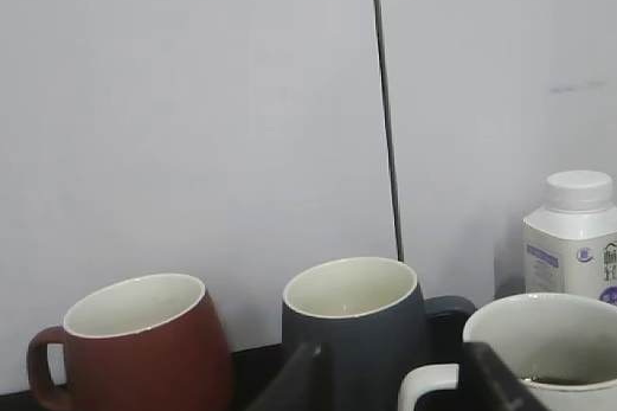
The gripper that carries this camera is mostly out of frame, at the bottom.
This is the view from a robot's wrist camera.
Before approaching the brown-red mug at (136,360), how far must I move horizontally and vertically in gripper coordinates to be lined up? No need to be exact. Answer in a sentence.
It's 0.13 m left and 0.10 m down in the gripper's frame.
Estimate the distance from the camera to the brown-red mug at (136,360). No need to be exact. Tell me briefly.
0.31 m, roughly.
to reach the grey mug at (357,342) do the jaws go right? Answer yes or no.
no
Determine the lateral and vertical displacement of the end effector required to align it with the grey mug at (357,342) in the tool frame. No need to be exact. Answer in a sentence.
The alignment correction needed for the grey mug at (357,342) in the tool frame is 0.02 m left and 0.09 m down.
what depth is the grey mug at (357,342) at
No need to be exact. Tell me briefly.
0.30 m from the camera.
